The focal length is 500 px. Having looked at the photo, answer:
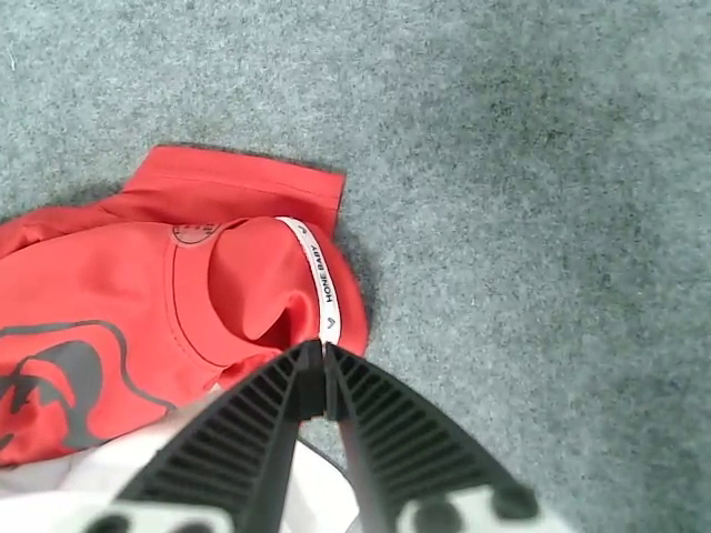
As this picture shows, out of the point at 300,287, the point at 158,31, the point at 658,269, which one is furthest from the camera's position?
the point at 158,31

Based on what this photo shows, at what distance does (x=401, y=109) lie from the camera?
0.819 ft

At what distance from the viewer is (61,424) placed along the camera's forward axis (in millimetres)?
236

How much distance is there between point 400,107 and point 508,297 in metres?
0.108

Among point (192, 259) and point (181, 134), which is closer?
point (192, 259)

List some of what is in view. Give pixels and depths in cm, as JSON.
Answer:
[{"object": "red shirt", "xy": [133, 289], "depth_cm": 21.8}]

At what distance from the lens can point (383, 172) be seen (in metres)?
0.252

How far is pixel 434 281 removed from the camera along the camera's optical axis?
0.252 meters

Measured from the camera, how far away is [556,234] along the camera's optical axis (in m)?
0.242

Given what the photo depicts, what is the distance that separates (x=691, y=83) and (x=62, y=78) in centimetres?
31.7

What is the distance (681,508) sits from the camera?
241 millimetres

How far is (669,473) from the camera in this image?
9.51 inches

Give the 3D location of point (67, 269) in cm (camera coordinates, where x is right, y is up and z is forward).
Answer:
(-12.5, -0.1, 22.0)

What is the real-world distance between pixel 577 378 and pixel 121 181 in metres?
0.256

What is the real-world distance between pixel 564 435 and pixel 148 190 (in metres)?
0.241

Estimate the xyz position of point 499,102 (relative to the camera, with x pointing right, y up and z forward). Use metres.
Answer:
(0.070, 0.080, 0.243)

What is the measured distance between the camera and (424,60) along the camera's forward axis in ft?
0.810

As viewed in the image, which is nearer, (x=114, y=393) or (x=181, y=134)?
(x=114, y=393)
